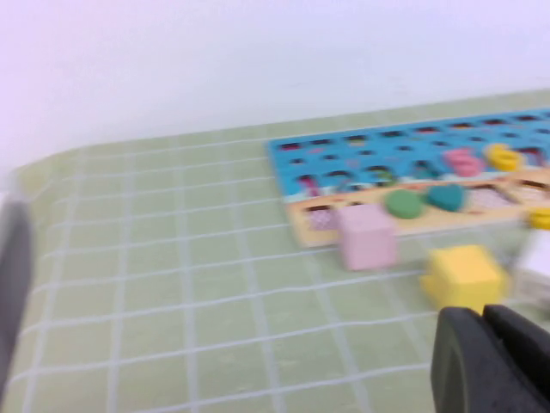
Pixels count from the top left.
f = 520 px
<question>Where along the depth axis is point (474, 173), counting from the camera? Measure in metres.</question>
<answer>0.49 meters</answer>
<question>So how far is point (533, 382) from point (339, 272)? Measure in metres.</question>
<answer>0.31 meters</answer>
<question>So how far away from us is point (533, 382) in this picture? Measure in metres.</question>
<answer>0.09 meters</answer>
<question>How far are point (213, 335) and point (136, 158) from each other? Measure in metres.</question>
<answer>0.27 meters</answer>
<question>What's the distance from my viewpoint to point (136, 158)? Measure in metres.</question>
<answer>0.55 meters</answer>
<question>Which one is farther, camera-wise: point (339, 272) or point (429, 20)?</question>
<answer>Point (429, 20)</answer>
